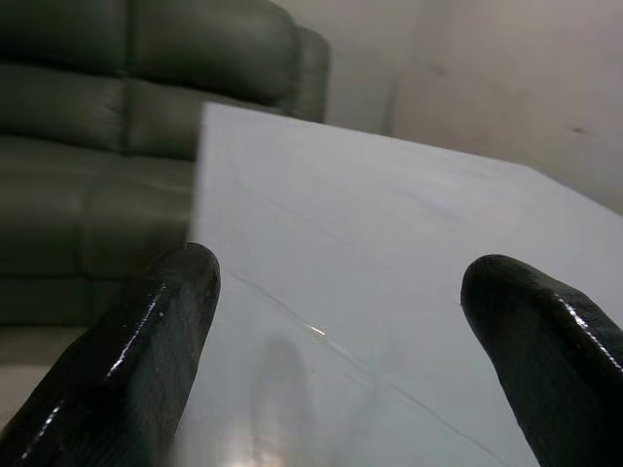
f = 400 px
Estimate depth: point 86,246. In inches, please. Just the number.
33.0
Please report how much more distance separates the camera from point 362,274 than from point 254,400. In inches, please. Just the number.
4.9
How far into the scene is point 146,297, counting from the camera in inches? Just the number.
2.7
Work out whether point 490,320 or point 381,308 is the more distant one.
point 381,308
